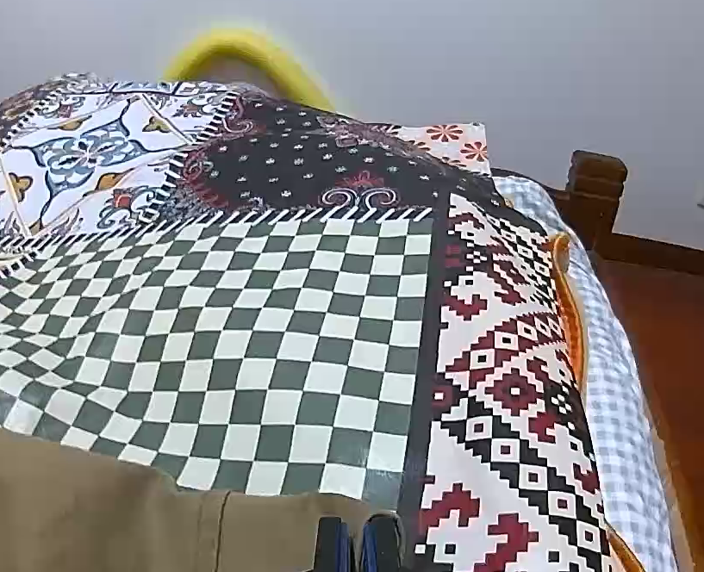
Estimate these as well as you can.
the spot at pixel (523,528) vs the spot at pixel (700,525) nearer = the spot at pixel (523,528)
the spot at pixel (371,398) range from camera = 0.198 metres
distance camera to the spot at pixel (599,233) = 0.634 metres
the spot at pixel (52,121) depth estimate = 0.434 metres
